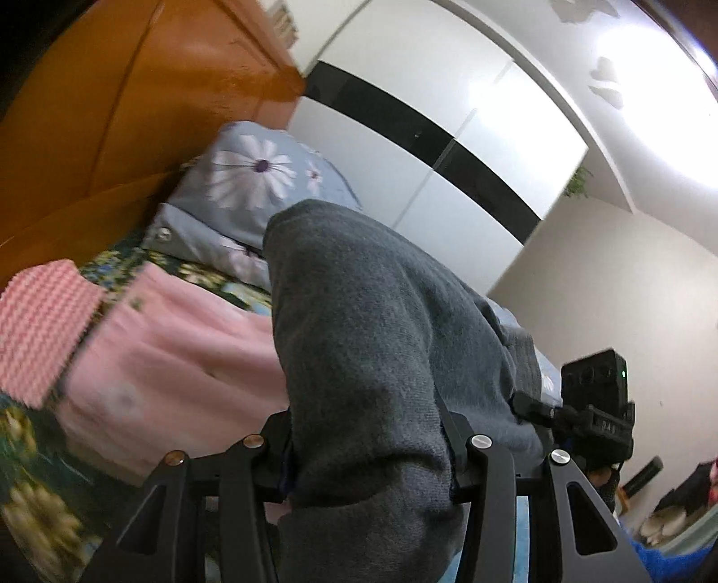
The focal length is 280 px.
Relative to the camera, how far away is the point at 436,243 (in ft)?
6.585

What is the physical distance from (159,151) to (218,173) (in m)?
0.146

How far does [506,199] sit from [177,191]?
2146 mm

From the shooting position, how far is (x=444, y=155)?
5.390ft

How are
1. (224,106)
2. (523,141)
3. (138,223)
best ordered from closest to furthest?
(138,223) < (224,106) < (523,141)

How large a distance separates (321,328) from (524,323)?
356.3 centimetres

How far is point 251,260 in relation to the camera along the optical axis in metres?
0.520

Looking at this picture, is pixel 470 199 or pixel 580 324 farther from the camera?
pixel 580 324

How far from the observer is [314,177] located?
0.828m

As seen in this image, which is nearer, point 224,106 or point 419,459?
point 419,459

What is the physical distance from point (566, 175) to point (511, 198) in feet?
2.232

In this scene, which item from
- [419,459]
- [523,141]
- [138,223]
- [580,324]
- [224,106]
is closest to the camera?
[419,459]

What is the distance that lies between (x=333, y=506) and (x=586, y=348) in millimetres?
3059

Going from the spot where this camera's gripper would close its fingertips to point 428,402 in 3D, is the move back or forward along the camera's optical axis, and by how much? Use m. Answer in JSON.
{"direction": "back", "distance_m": 0.053}

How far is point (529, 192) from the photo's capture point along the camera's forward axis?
5.861ft

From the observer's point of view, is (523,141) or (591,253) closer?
(523,141)

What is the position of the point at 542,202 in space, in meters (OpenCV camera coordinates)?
(1.508, -0.937, 1.830)

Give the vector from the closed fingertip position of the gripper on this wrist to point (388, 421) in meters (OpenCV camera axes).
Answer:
(0.007, -0.007, -0.063)

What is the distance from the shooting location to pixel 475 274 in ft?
7.129

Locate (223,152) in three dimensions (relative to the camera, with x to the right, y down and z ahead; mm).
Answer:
(-287, -330, 437)

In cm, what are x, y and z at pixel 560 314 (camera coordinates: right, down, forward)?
(224.0, 0.9, 256.2)

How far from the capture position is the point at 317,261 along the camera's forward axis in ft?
0.316

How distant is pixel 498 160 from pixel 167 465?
7.418ft

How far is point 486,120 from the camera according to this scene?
4.871ft

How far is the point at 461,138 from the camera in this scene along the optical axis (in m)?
1.573

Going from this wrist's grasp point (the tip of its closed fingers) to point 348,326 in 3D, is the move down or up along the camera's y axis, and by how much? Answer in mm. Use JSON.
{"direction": "up", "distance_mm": 31}

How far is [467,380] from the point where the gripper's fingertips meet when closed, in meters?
0.054
